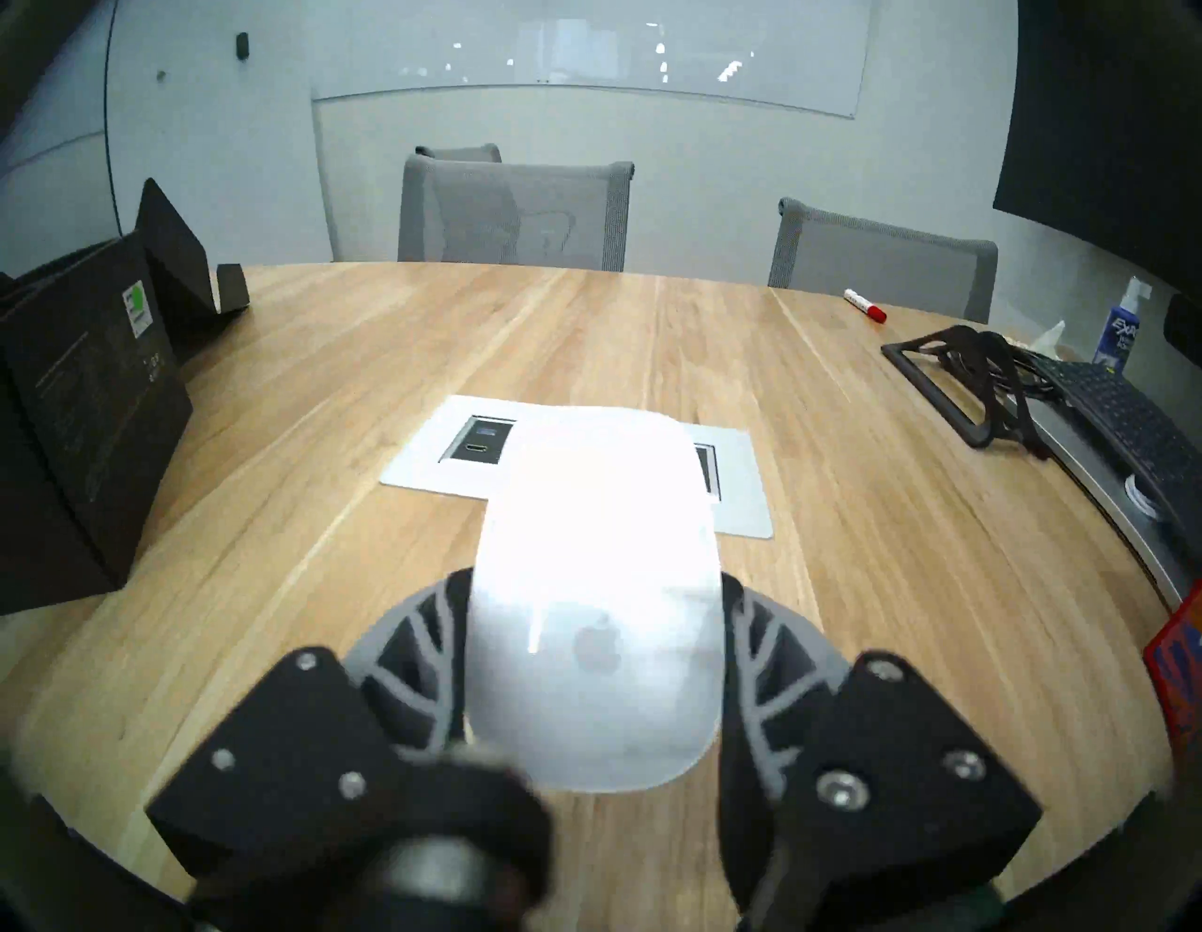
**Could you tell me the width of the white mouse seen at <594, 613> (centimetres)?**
About 5.5 centimetres

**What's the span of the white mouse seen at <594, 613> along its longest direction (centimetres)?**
About 9.9 centimetres

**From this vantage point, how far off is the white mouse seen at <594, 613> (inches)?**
About 3.8 inches

